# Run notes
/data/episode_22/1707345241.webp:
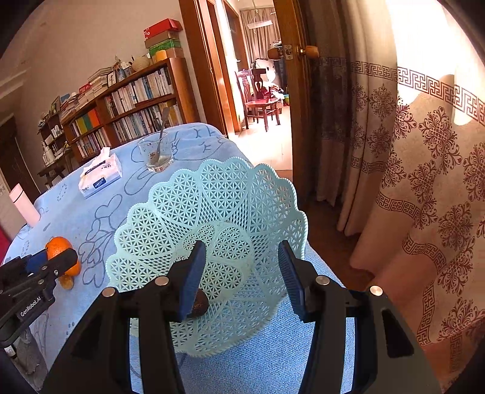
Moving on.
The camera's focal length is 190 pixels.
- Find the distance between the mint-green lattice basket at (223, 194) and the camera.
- 232mm
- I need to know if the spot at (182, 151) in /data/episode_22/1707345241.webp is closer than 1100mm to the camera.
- Yes
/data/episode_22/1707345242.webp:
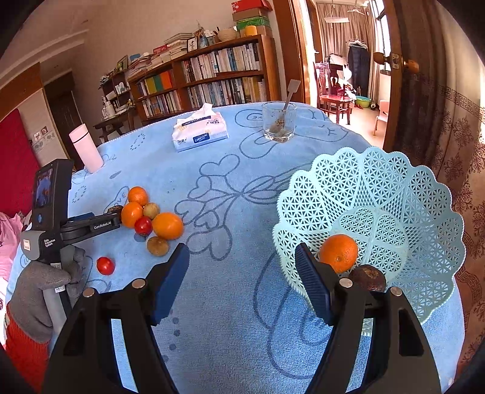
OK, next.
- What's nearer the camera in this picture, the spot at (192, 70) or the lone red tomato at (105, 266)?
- The lone red tomato at (105, 266)
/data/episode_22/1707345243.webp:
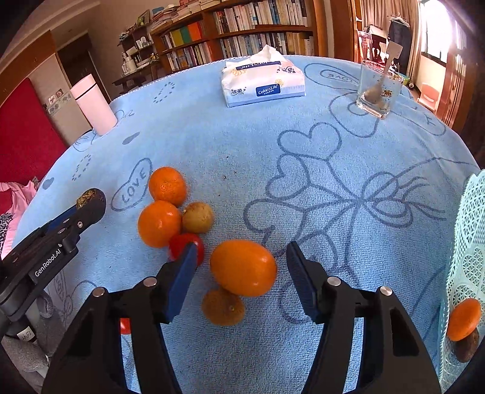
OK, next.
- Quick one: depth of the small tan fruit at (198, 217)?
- 137mm
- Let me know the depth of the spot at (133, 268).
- 141mm
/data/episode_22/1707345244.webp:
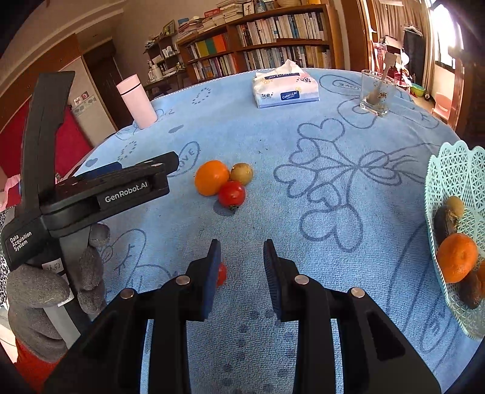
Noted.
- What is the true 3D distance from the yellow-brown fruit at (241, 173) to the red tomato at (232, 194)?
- 28mm
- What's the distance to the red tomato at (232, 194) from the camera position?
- 184mm
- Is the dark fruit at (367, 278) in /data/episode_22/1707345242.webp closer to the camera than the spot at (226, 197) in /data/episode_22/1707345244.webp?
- Yes
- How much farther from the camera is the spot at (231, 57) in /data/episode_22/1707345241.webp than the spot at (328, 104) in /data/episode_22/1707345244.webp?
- 1795mm
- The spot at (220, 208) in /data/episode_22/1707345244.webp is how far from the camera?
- 199mm
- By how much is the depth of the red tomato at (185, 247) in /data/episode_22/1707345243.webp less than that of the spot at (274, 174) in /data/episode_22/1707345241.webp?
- 74mm
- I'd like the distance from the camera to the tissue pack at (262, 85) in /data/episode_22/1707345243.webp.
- 231mm
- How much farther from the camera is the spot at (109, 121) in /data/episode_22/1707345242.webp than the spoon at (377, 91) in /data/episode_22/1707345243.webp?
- 1683mm
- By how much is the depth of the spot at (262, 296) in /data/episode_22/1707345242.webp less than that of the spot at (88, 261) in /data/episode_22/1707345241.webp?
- 59mm
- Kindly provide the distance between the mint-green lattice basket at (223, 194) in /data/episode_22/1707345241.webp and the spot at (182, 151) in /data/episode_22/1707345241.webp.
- 253mm
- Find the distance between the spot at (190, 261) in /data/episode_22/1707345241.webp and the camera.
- 93mm
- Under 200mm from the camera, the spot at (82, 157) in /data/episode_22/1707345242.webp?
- No
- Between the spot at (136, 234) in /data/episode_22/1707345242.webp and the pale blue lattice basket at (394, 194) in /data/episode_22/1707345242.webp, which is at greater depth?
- The spot at (136, 234) in /data/episode_22/1707345242.webp
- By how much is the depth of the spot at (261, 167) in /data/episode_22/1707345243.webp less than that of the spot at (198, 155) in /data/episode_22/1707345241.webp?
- 210mm
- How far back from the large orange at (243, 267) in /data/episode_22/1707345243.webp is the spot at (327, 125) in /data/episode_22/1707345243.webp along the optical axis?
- 95mm
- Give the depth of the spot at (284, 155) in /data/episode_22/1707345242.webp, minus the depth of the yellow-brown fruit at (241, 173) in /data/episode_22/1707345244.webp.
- 126mm
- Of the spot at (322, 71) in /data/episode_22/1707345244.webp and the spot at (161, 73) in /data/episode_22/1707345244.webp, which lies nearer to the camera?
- The spot at (322, 71) in /data/episode_22/1707345244.webp
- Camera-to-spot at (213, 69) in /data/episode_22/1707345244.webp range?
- 1530mm
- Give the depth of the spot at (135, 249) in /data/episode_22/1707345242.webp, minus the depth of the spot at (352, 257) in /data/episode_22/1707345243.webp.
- 112mm
